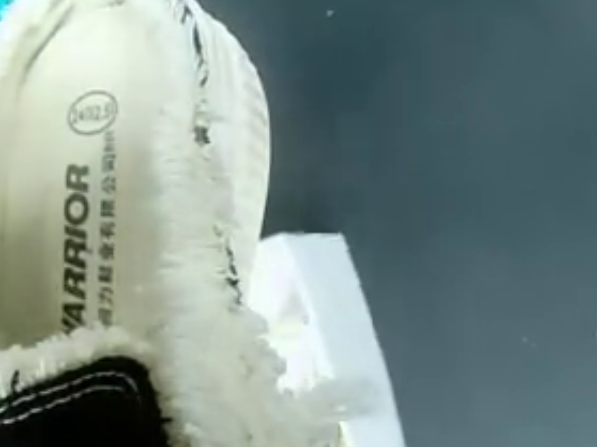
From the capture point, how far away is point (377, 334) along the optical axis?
330mm

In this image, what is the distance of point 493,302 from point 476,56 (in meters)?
0.183

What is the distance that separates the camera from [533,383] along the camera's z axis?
0.295 m

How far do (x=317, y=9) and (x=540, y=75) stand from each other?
0.602 feet

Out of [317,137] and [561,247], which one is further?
[317,137]

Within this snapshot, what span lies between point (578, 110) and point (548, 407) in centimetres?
22.3

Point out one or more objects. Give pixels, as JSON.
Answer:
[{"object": "white shoebox wall", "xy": [362, 415]}, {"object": "shoe", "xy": [75, 309]}]

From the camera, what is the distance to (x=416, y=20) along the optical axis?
0.328 m

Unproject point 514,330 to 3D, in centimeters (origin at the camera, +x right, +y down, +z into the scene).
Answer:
(16.3, 7.1, 30.2)

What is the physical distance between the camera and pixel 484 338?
1.012ft

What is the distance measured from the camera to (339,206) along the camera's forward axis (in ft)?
1.126

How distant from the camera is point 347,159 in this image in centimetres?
34.2

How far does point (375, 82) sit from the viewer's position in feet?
1.104

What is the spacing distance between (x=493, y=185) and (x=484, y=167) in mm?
14

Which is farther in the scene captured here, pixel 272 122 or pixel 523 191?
pixel 272 122

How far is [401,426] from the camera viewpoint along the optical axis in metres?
0.321

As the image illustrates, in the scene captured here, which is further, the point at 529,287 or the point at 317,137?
the point at 317,137

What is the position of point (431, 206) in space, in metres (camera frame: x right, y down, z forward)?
(0.098, -0.015, 0.324)
